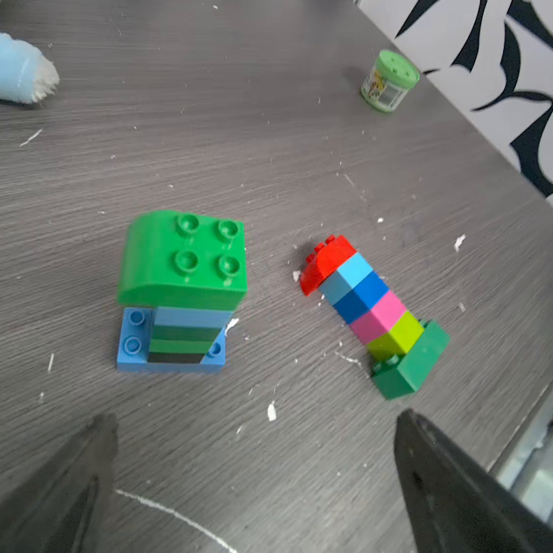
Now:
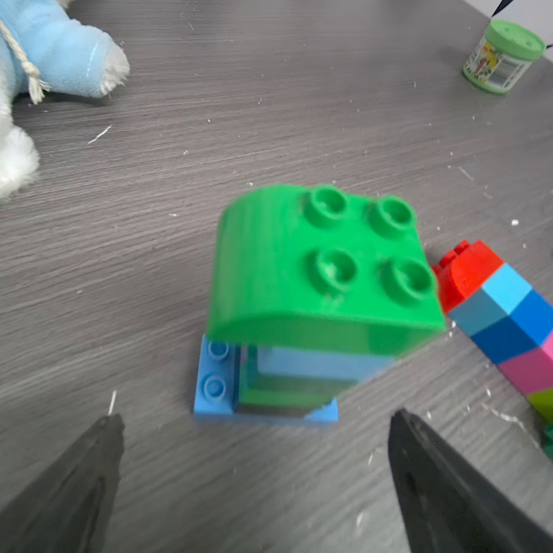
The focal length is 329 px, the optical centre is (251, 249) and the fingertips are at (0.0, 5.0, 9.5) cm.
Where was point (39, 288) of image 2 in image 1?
out of view
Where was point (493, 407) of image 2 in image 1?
[342, 353]
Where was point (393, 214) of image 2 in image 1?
[228, 228]
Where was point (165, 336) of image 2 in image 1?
[95, 311]
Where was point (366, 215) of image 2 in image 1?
[212, 229]
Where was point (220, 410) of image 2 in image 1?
[137, 361]
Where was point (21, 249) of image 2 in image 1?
out of view
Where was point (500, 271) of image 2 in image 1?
[352, 258]
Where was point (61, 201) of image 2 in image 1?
out of view
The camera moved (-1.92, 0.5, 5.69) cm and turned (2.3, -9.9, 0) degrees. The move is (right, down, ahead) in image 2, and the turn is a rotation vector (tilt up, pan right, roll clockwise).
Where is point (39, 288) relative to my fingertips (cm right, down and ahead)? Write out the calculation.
Match in image 1: out of view, so can't triangulate
Depth ≈ 16.8 cm
Right of the camera = (x − centre x) × depth / focal length = (39 − 251) × 16.8 / 329 = -10.8 cm
Down from the camera = (y − centre y) × depth / focal length = (288 − 249) × 16.8 / 329 = 2.0 cm
From the fingertips = (right, down, depth) − fingertips = (-10.8, 2.0, 16.8) − (0.0, 5.0, 9.5) = (-10.8, -3.0, 7.3) cm
Between the fingers? no
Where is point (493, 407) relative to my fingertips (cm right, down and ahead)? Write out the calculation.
Match in image 1: (342, 353)
Lens distortion: small
Without the rotation = (342, 353) rotated by (-2.3, 9.9, 0) degrees = (409, 375)
Shift in x = 409 − 493 = -84 px
Pixels from centre = 409 − 251 = 158 px
Depth = (focal length × move right − pixels from centre × move ahead) / shift = (329 × (-1.92) − 158 × 5.69) / (-84) = (-631.68 − 899.02) / (-84) = -1530.7 / (-84) = 18.2 cm
Right of the camera ≈ 13.4 cm
Down from the camera ≈ 8.3 cm
From the fingertips = (right, down, depth) − fingertips = (13.4, 8.3, 18.2) − (0.0, 5.0, 9.5) = (13.4, 3.3, 8.7) cm
Between the fingers? no
